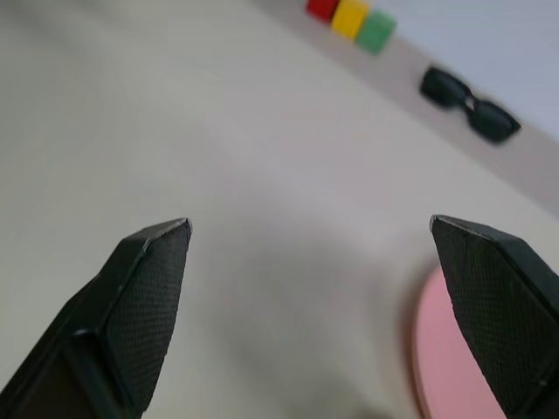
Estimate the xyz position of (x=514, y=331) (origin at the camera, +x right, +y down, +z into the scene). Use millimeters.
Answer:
(45, 23, 66)

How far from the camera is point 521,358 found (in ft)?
0.211

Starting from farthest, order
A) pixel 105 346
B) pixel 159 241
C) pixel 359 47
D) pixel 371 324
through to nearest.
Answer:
pixel 359 47, pixel 371 324, pixel 159 241, pixel 105 346

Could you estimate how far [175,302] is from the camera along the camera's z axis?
0.293 ft

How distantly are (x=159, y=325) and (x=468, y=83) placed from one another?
583 millimetres

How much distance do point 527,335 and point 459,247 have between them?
0.090ft

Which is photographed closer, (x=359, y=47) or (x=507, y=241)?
(x=507, y=241)

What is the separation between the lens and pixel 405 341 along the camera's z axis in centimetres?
22.4

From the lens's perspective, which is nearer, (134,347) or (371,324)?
(134,347)

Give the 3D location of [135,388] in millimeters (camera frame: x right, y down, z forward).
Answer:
(-27, 34, 65)

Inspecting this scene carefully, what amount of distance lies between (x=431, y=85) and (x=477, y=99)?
0.208ft

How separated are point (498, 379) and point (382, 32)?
1.607 ft

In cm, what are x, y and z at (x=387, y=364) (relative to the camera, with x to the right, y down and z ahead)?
(6.8, 9.6, 21.2)

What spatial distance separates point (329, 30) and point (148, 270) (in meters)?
0.531

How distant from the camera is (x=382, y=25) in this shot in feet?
1.522

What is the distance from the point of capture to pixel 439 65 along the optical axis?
52.3cm

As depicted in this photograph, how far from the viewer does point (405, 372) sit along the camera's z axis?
0.212m

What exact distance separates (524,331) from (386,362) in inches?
6.56

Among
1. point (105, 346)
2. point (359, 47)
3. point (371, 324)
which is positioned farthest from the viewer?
point (359, 47)

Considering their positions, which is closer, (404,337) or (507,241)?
(507,241)

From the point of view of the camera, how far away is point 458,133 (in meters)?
0.436

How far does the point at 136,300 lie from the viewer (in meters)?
0.066

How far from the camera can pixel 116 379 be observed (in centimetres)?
6.0
